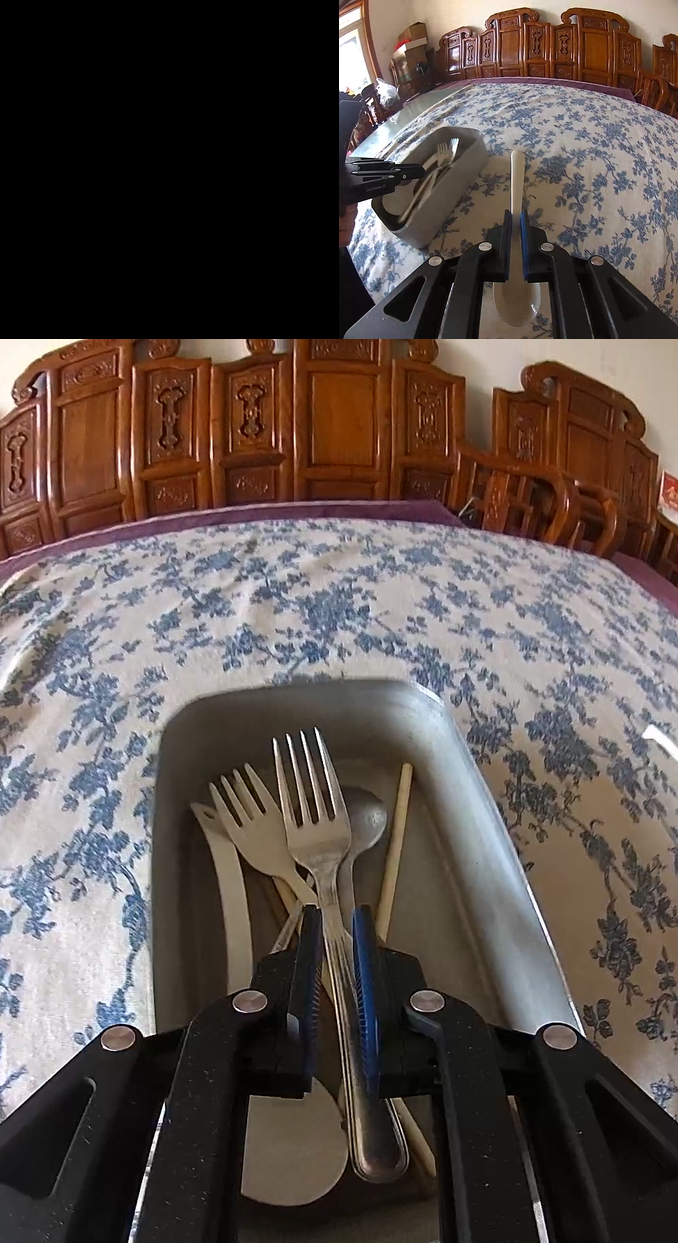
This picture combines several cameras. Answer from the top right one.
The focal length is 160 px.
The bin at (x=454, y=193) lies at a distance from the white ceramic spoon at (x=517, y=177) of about 11.2 cm.
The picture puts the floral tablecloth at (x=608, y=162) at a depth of 24.3 cm.
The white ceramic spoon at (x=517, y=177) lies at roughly 15.1 cm from the camera.
